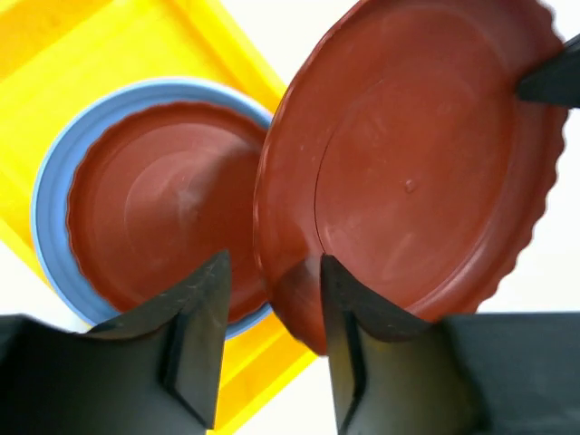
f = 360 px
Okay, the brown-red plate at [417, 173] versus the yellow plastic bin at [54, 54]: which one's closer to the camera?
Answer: The brown-red plate
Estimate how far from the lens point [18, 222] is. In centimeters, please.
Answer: 27.7 cm
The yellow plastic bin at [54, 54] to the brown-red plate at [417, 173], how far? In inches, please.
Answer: 12.9 in
